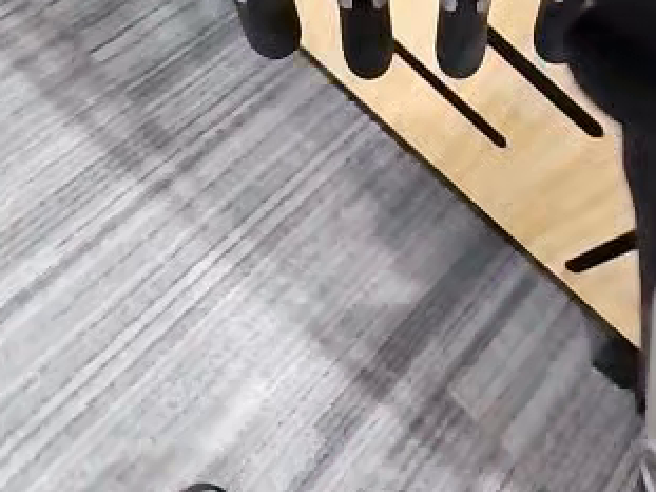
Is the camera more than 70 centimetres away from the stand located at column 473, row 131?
no
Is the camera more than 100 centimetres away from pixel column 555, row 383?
no
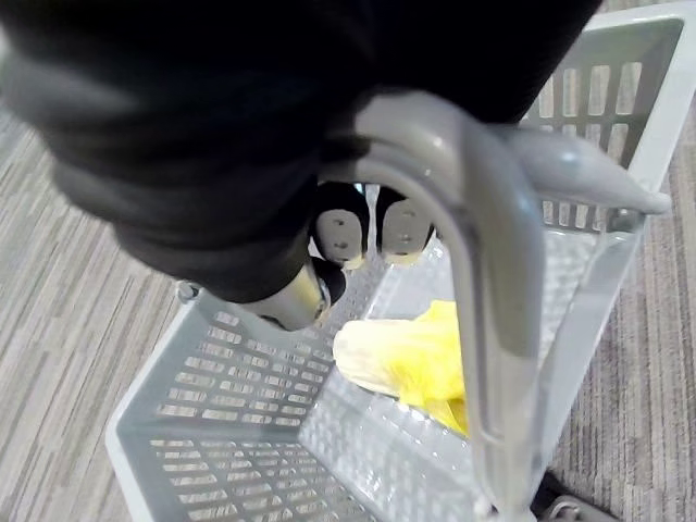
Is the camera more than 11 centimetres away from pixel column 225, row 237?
no
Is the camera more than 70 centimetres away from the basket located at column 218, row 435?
no
